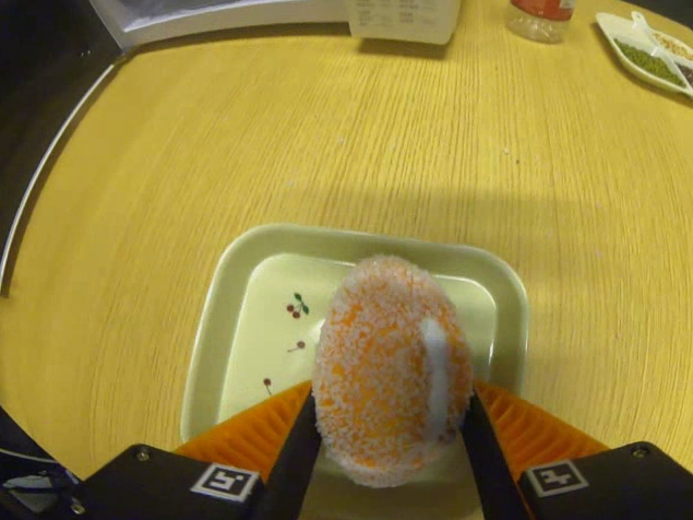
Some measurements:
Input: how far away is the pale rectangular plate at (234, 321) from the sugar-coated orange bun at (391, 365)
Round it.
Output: Around 0.09 metres
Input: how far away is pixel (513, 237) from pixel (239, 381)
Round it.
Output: Around 0.16 metres
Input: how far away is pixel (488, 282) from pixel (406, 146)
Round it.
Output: Around 0.10 metres
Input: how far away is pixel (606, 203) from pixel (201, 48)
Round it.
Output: Around 0.40 metres
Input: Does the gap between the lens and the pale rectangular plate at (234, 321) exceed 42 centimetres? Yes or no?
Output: No
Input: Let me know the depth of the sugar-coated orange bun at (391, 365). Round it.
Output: Around 0.11 metres
